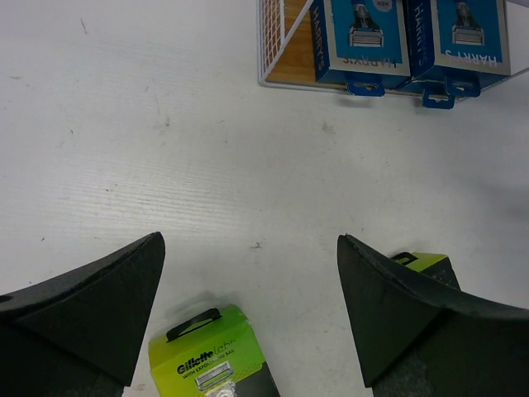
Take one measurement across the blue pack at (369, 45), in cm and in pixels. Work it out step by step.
True size ≈ 11.3 cm
Edge pixels: (314, 51), (406, 42)
Size in the image = √((406 - 314)² + (51 - 42)²) = 92 px
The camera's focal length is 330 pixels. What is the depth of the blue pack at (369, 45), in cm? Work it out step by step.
Distance from the camera = focal length · true size / size in the image = 330 · 11.3 / 92 = 40.5 cm
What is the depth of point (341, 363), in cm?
38.6
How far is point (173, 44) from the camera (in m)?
0.36
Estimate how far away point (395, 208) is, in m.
0.42
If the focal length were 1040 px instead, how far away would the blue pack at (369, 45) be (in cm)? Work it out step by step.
Distance from the camera = focal length · true size / size in the image = 1040 · 11.3 / 92 = 127.7 cm
